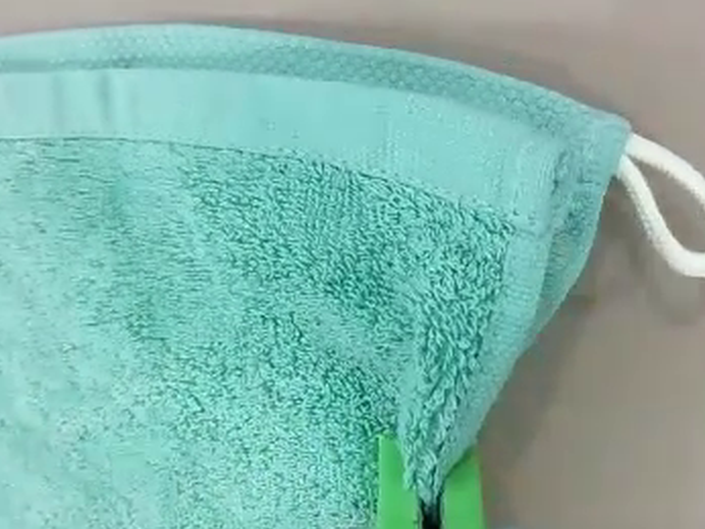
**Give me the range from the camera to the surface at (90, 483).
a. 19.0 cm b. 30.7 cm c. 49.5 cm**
a.

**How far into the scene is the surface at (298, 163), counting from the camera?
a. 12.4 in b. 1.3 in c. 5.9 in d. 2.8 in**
c.

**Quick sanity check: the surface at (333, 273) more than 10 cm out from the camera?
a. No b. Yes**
b.

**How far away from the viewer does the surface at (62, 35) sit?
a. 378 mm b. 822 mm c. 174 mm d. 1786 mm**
c.

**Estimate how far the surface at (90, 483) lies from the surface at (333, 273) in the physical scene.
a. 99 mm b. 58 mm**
a.

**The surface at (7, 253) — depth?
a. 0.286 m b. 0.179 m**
b.

